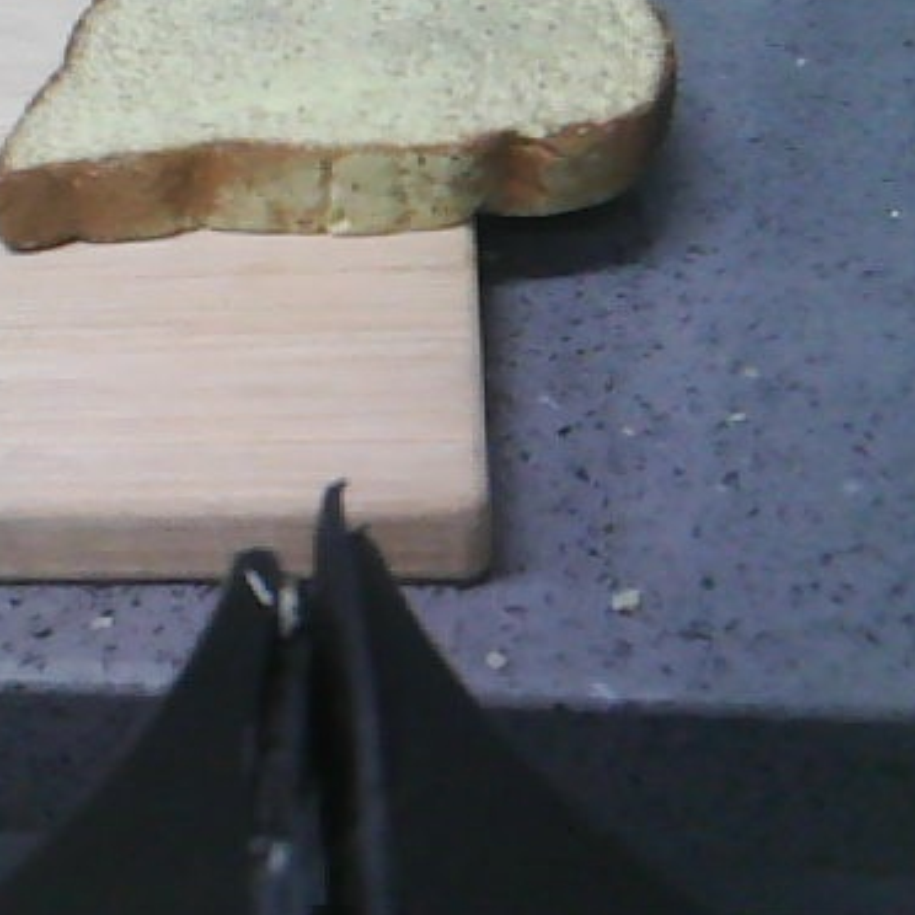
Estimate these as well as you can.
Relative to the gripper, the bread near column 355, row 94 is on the right.
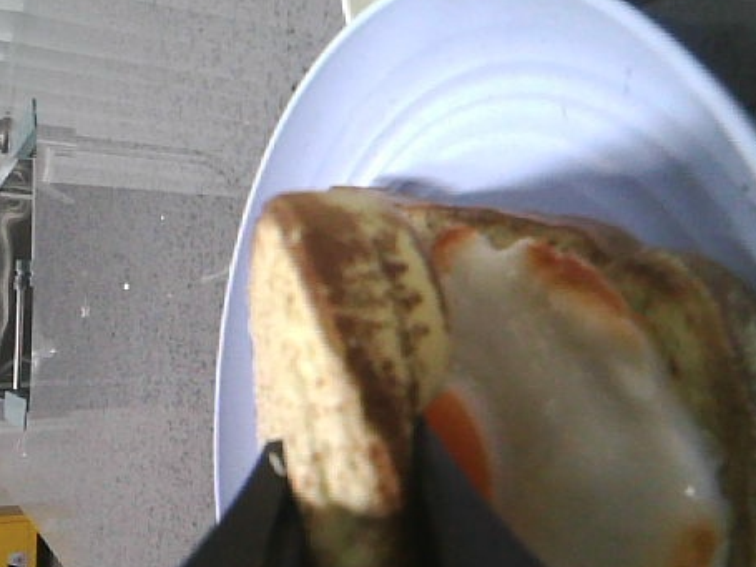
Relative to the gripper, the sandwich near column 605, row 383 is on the right.
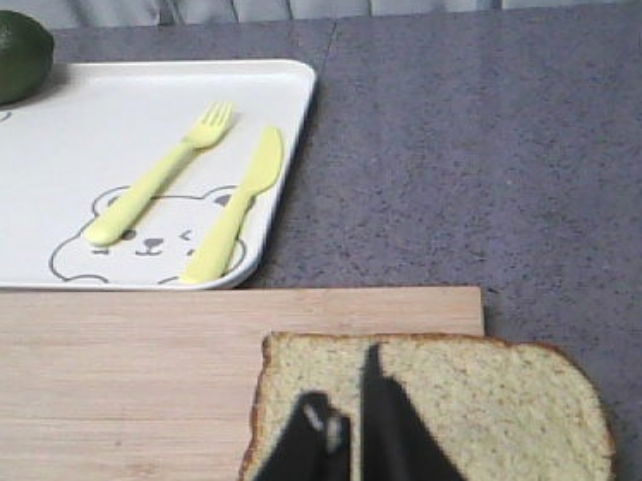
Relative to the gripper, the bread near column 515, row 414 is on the right.
